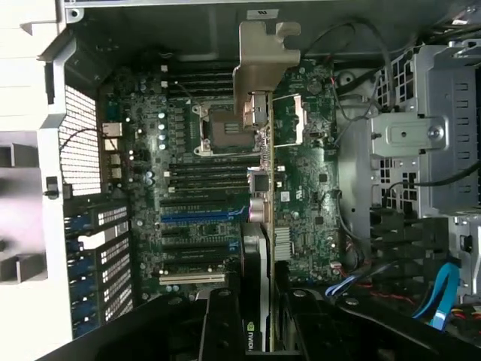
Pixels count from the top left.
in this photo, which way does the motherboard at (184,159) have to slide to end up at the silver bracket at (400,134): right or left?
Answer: Right.
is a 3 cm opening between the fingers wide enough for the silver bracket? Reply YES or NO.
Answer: NO.
